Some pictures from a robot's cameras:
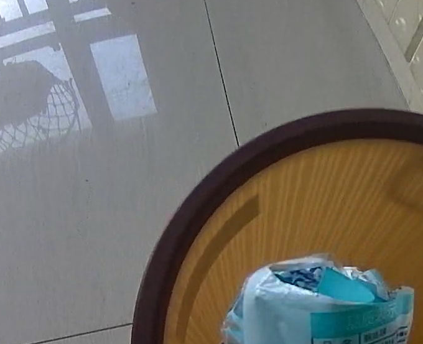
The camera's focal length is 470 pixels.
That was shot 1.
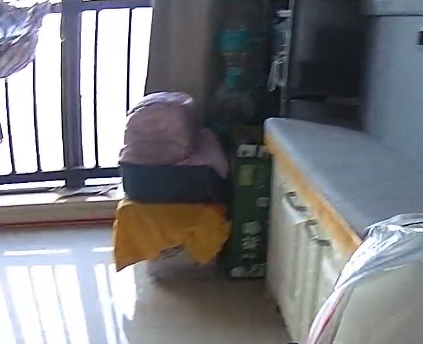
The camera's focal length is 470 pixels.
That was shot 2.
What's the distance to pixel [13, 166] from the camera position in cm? 194.8
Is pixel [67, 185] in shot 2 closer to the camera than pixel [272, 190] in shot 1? no
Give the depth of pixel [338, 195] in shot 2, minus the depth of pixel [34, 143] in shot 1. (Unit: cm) 12.4
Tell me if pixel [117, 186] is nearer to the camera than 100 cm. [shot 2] no
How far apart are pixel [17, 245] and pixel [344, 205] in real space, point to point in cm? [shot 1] 36.8
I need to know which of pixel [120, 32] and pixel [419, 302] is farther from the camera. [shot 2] pixel [120, 32]
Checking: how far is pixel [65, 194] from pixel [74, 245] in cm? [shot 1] 6.5
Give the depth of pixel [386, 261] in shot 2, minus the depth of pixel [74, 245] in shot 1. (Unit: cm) -34.1
